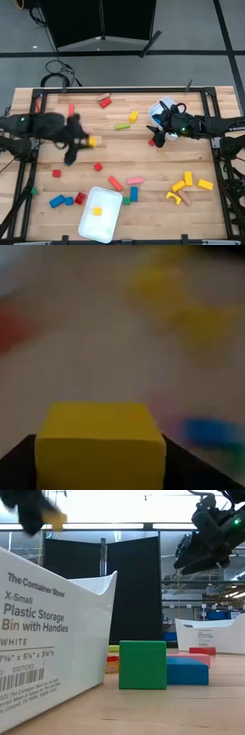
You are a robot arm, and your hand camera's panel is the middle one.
> what's the real distance the yellow cube at (x=102, y=474) to the point at (x=120, y=414)
In cm, please.
2.2 centimeters
> Can you tell if the yellow cube at (x=102, y=474) is closer to the camera than the point at (x=223, y=309)?
yes
> Work out how far the point at (x=95, y=310) is from the camera's viewpoint. In cm, please.
52.0 centimeters
> Give the depth of the point at (x=52, y=343) relative to the camera. In cm, please.
45.9 centimeters
